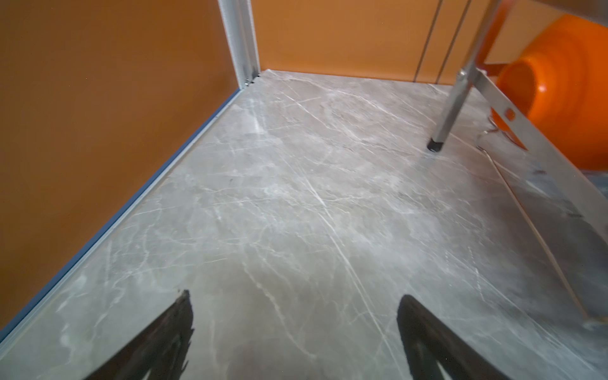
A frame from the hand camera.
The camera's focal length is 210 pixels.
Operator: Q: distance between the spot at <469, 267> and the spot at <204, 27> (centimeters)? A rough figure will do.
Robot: 46 cm
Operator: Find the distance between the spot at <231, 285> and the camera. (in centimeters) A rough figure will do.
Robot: 17 cm
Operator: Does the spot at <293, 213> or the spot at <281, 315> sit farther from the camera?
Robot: The spot at <293, 213>
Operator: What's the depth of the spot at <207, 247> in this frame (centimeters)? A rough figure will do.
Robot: 19 cm
